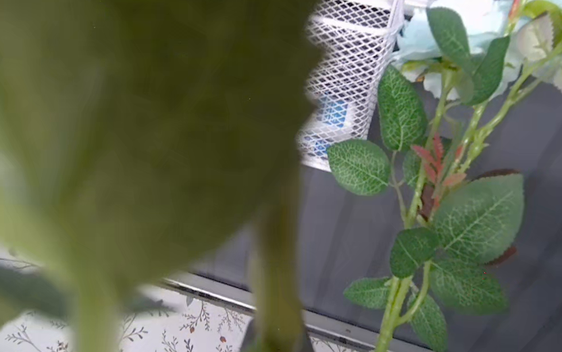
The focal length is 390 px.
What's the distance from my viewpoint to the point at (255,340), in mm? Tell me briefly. The point at (255,340) has a depth from the camera of 87 mm.
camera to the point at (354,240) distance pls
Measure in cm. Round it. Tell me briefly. The camera sees the point at (354,240) at a depth of 49 cm.
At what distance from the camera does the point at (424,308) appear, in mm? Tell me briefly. The camera sees the point at (424,308) at a depth of 235 mm.
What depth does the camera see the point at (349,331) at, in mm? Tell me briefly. The point at (349,331) is at a depth of 593 mm.
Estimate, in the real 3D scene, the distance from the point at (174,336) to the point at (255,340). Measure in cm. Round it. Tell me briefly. The point at (255,340) lies at a distance from the point at (174,336) of about 51 cm.
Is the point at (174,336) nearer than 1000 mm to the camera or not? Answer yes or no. Yes.
